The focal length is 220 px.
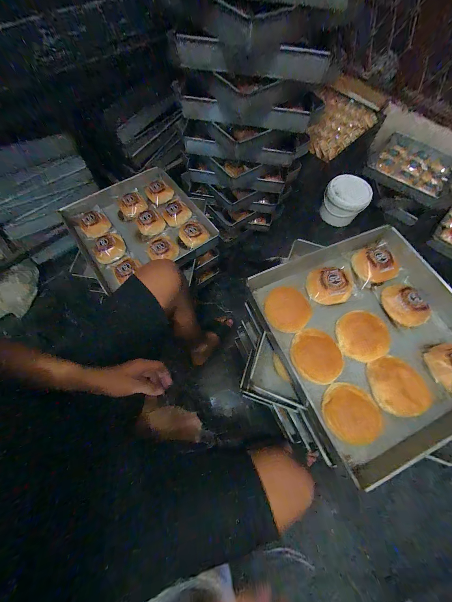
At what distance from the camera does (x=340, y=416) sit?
0.412 metres

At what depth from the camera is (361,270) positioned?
56.3cm

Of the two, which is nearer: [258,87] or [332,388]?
[332,388]

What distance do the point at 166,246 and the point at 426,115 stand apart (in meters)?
1.657

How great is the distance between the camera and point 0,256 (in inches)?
37.61

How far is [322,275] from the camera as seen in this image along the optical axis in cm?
51.9

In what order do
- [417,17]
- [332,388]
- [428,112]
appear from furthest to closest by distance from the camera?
1. [428,112]
2. [417,17]
3. [332,388]

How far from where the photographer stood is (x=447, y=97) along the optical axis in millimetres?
1187

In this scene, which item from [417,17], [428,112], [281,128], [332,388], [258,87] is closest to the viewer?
[332,388]

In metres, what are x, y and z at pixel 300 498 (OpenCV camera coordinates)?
(0.120, 0.318, 0.362)

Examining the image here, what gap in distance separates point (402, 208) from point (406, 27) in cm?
82.4

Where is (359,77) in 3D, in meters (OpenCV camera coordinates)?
(0.743, -1.241, 1.245)

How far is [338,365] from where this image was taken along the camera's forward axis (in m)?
0.457

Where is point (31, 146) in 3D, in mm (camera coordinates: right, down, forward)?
(-650, -515, 750)

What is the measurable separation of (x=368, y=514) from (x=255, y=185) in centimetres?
129.3

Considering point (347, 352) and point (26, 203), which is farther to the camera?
point (26, 203)

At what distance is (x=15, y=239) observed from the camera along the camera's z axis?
0.941m

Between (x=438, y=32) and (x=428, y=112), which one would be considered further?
(x=428, y=112)

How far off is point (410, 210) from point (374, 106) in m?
0.647

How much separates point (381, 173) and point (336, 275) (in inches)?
48.32

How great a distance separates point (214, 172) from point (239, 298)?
20.46 inches

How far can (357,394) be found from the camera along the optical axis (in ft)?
1.396

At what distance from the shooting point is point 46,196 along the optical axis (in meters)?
0.909
